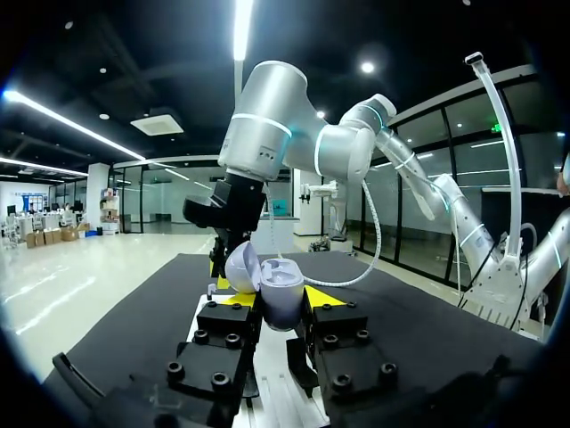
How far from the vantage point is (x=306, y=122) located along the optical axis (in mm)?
272

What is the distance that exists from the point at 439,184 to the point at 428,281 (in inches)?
76.46

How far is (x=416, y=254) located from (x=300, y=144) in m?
2.760

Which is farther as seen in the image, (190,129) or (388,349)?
(190,129)

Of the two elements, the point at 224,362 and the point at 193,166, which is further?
the point at 193,166

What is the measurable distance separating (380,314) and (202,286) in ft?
1.304

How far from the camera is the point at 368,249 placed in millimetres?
3326

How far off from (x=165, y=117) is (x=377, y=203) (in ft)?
12.883

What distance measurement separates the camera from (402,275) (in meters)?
2.126

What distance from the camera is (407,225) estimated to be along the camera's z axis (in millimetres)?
2461

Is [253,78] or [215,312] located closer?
[215,312]

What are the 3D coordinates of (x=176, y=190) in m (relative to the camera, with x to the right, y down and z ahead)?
(-2.916, -0.701, 4.278)

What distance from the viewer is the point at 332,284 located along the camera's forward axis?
42.1 cm

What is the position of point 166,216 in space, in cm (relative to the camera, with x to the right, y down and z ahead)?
(-318.3, -2.3, 421.0)

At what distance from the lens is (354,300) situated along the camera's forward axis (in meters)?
0.347

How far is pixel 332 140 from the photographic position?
28.9cm

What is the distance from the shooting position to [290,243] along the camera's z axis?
265.8 centimetres

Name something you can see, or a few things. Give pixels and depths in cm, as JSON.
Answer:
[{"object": "earbud case", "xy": [282, 293], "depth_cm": 10.6}]
